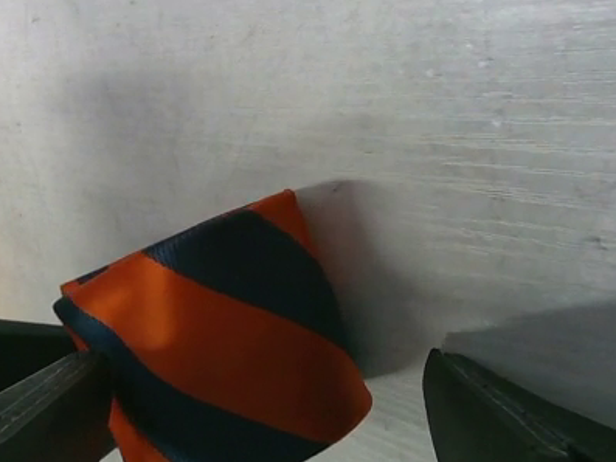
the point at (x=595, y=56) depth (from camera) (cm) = 11.0
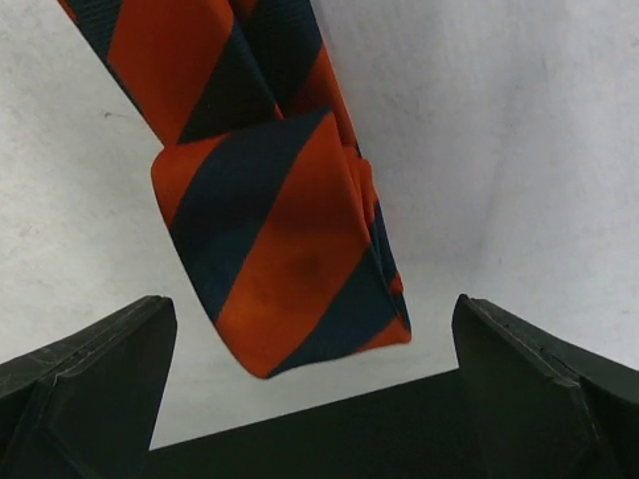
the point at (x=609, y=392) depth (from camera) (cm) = 7.4
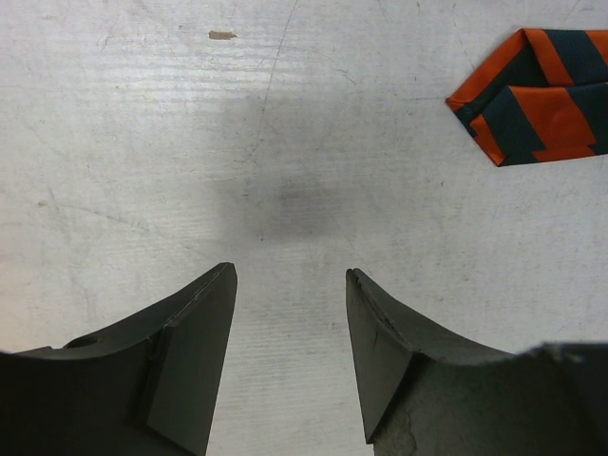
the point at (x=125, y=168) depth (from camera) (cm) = 18.8
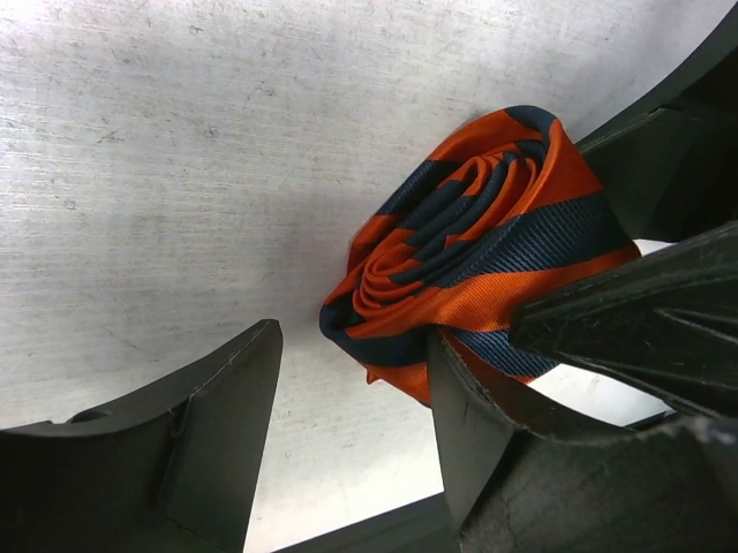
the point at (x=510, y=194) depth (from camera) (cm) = 13.0
